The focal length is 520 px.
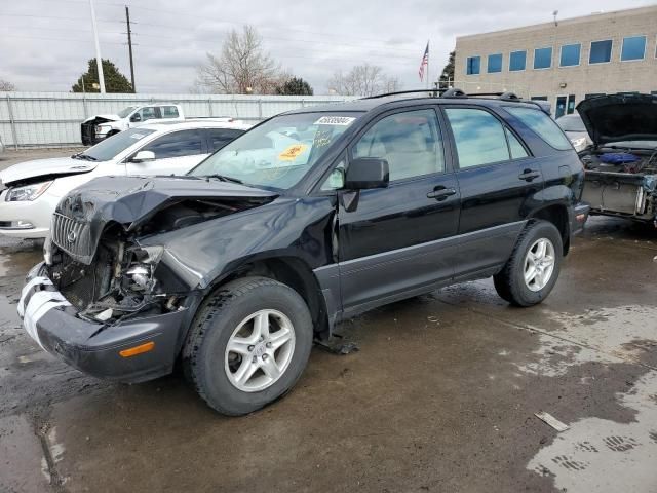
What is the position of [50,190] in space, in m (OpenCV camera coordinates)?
(-3.44, -0.69, 6.45)

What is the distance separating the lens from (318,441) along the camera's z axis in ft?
9.32

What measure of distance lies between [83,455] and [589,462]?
8.58 feet

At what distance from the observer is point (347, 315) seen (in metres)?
3.48

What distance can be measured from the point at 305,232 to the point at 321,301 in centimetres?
48

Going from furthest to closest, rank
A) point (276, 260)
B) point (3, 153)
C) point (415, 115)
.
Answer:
point (3, 153), point (415, 115), point (276, 260)

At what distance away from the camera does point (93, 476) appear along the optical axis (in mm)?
2594

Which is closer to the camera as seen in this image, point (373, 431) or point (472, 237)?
point (373, 431)

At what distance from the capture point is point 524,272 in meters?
4.60

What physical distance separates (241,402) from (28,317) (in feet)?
4.35

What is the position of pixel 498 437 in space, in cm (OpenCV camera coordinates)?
(93, 104, 284)

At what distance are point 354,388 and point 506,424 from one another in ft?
3.10

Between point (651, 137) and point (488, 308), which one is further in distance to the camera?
point (651, 137)

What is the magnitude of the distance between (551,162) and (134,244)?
3.63 m

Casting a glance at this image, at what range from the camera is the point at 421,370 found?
3.62 m

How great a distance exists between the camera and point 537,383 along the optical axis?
11.2 ft

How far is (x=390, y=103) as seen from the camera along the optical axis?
12.2 ft

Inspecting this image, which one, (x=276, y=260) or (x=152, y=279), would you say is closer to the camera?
(x=152, y=279)

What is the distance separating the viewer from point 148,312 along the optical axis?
105 inches

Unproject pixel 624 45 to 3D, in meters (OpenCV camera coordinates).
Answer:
(18.54, -12.56, 32.59)

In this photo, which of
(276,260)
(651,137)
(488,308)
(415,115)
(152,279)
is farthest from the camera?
(651,137)

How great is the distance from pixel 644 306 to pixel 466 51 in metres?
41.1

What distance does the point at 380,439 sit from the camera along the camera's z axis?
2.84 metres
